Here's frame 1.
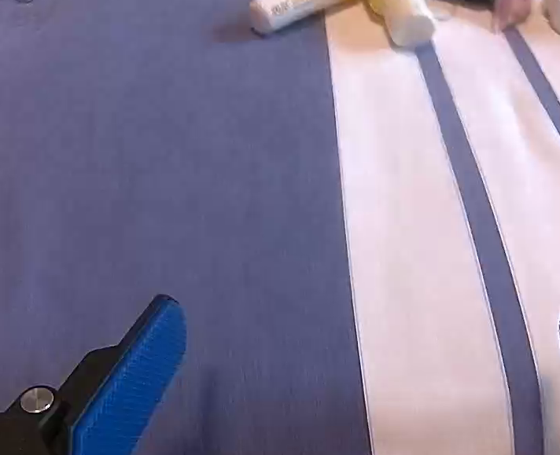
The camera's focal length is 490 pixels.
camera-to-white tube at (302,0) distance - 9 inches
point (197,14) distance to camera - 10 inches
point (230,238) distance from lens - 7 inches
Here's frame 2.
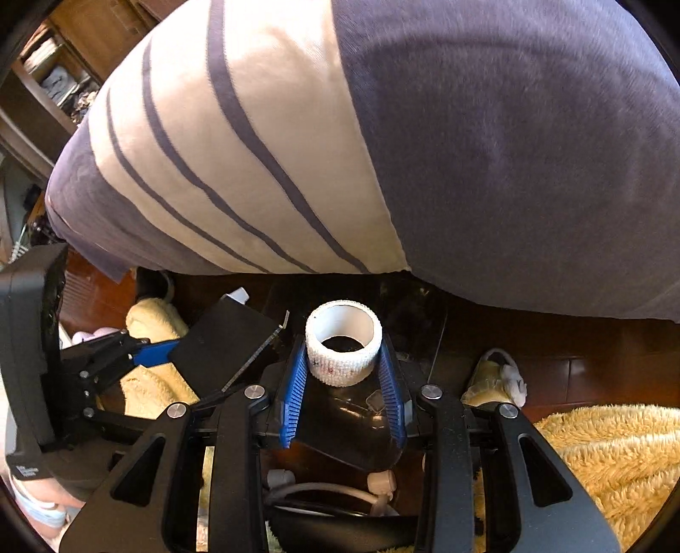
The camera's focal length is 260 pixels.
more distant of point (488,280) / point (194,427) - Point (488,280)
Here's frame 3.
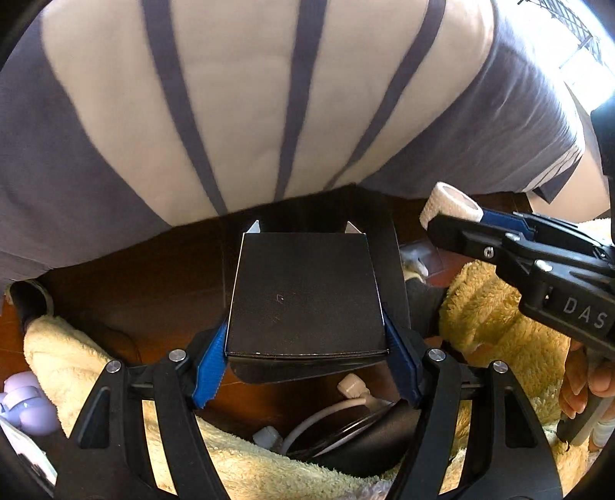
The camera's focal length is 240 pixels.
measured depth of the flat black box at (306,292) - 4 inches
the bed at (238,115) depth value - 4 inches
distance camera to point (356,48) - 3 inches
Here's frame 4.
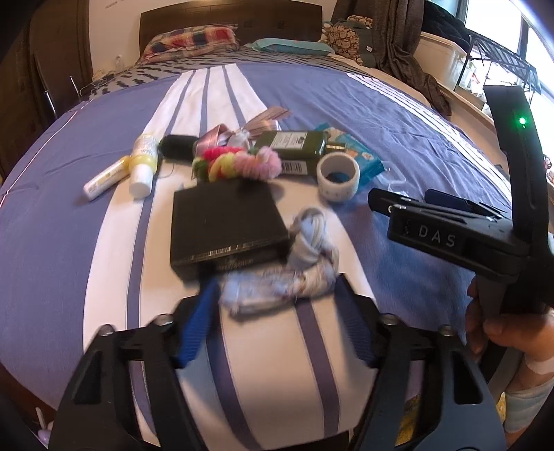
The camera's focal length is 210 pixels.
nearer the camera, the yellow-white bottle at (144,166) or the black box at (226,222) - The black box
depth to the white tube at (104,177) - 6 inches
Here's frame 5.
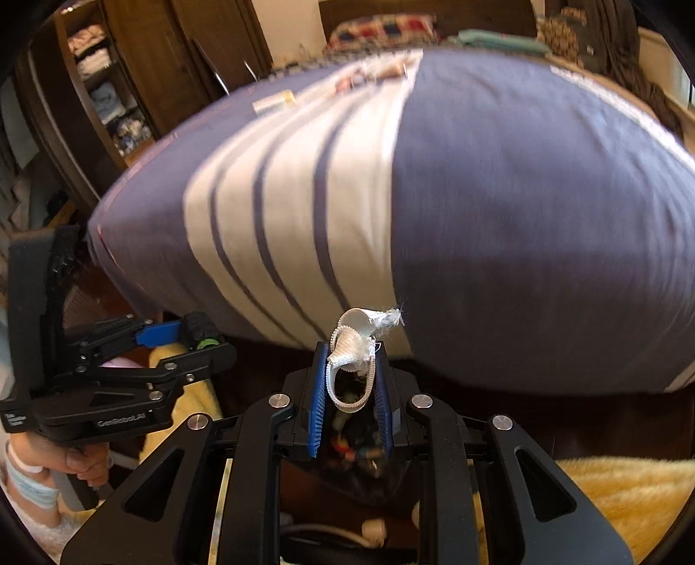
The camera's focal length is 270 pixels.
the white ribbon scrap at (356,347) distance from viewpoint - 5 inches
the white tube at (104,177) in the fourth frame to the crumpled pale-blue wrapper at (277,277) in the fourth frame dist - 8 inches
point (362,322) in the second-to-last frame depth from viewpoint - 3 inches
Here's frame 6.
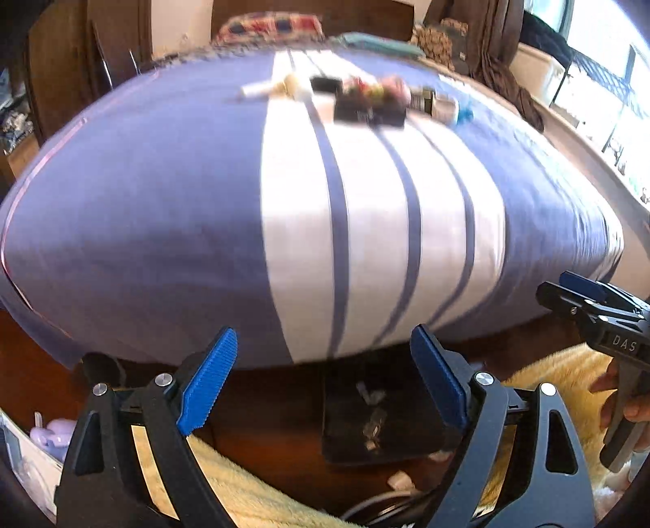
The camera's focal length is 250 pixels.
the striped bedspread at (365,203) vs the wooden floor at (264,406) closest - The striped bedspread
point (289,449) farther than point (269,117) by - 8 inches
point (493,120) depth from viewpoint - 16 inches
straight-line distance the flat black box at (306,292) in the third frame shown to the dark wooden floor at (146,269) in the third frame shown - 16 inches
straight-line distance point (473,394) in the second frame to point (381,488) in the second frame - 9 inches
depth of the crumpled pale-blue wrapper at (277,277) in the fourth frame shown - 4 inches
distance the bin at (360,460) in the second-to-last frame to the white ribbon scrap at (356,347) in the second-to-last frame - 18 inches
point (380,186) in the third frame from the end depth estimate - 7 inches
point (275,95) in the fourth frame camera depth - 14 inches
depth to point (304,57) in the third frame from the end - 40 inches
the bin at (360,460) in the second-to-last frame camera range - 17 inches
